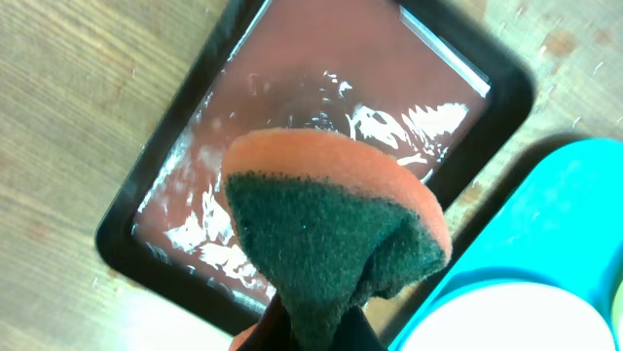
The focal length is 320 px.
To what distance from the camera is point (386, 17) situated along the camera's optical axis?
21.5 centimetres

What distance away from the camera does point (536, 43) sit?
22.5cm

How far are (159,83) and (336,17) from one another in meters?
0.136

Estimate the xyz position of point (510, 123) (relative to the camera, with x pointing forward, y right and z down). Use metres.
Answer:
(0.203, 0.128, -0.035)

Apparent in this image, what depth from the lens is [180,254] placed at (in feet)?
0.858

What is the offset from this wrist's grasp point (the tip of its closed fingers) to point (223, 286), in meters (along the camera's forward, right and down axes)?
(0.174, -0.076, 0.060)

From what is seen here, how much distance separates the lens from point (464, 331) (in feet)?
0.929

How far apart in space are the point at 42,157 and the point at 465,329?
15.08 inches

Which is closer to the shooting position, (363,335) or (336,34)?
(363,335)

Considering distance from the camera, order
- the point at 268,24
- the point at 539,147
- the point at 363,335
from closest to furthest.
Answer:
the point at 363,335 < the point at 268,24 < the point at 539,147

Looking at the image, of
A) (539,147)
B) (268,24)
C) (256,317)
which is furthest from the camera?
(256,317)

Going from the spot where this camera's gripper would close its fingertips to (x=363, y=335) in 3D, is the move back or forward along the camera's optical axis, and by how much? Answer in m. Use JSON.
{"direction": "back", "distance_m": 0.036}

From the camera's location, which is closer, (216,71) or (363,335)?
(363,335)

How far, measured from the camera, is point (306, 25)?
8.53 inches

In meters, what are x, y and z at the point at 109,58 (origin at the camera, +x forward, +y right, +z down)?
(0.226, -0.148, -0.085)

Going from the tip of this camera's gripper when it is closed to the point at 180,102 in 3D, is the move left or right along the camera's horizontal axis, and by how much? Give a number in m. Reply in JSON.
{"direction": "left", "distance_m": 0.086}

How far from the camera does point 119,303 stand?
0.917ft

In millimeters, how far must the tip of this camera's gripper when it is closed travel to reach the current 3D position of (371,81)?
173

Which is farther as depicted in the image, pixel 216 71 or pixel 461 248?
pixel 461 248

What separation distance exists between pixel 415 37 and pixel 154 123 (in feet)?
0.660

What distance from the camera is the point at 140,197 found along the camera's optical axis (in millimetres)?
241

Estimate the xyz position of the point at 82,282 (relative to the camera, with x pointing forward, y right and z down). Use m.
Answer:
(0.274, -0.203, 0.092)

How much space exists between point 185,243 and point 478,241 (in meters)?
0.241

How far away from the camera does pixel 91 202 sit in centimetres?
25.5

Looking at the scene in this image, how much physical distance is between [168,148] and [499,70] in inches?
9.31

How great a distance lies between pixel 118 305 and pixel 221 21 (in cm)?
25.6

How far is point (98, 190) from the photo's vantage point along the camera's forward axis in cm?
25.2
